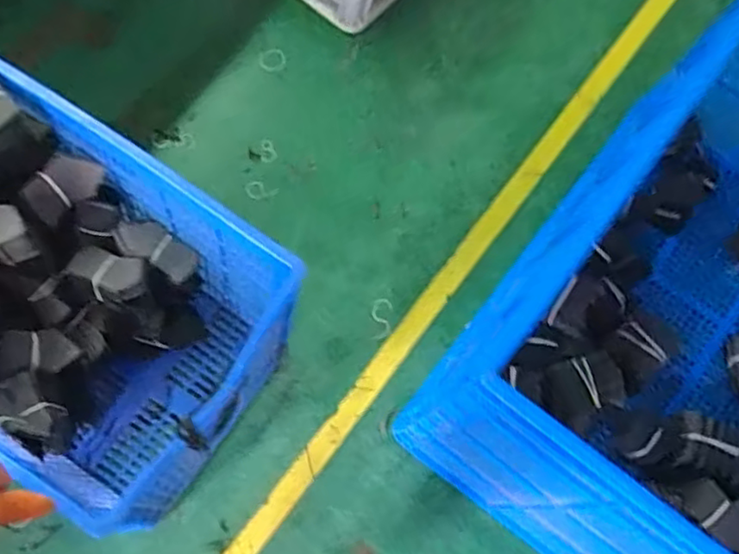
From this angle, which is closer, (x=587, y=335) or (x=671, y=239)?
(x=587, y=335)

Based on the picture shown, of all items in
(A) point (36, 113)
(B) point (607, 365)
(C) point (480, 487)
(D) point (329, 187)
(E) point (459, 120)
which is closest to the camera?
(A) point (36, 113)

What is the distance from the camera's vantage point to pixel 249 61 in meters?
1.548

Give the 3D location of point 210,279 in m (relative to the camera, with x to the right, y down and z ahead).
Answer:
(-0.310, 0.006, 1.230)

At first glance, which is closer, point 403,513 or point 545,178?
point 403,513

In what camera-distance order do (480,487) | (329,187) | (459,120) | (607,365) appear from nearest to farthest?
(480,487) → (607,365) → (329,187) → (459,120)

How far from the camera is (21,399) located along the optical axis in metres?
1.056

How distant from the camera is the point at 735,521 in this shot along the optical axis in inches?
51.32

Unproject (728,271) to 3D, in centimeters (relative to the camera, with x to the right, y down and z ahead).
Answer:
(74.3, 0.0, 151.3)

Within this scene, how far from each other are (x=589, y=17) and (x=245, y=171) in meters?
0.918

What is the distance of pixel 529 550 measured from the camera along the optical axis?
1.268m

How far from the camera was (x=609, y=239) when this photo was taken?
145.2cm

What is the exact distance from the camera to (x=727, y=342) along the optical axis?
56.42 inches

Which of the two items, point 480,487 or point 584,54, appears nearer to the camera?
point 480,487

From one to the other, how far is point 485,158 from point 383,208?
27.4 centimetres

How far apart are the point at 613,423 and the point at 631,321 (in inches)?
8.67

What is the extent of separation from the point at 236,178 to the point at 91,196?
1.326 ft

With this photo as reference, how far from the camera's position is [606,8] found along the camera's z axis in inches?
69.05

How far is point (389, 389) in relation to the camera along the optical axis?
4.321 feet

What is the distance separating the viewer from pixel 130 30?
65.69 inches

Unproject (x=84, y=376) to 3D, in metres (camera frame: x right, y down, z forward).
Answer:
(-0.555, 0.193, 1.183)

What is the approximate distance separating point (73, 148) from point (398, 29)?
0.938 meters

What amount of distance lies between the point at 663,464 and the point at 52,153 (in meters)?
1.228
